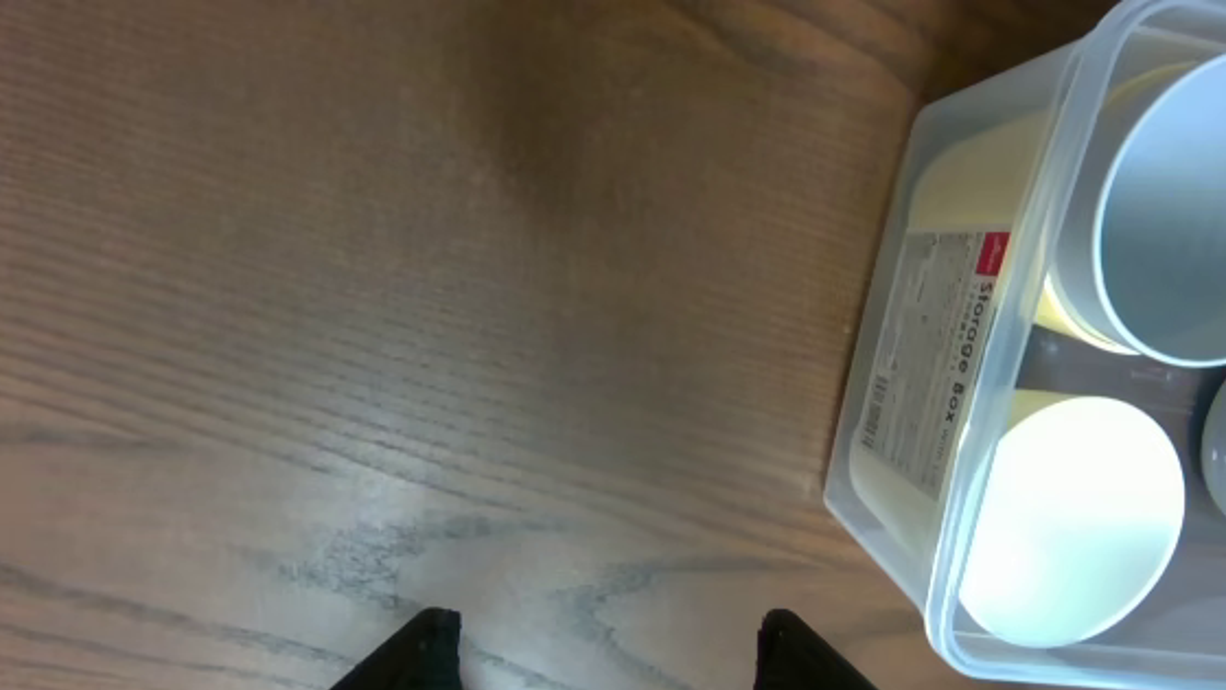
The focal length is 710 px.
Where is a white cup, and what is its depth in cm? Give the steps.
Position in the image: (1080, 522)
Edge pixels: (1045, 647), (1113, 400)
Apparent size = sqrt((1113 - 1045)^2 + (647 - 400)^2) = 256 px
Real size: about 7.4 cm
Depth = focal length * real size / apparent size = 710 * 7.4 / 256 = 20.5 cm
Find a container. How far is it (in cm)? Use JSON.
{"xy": [953, 349], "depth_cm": 20.4}
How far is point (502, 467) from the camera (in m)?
0.27
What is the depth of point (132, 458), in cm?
25.1
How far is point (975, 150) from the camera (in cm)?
21.5
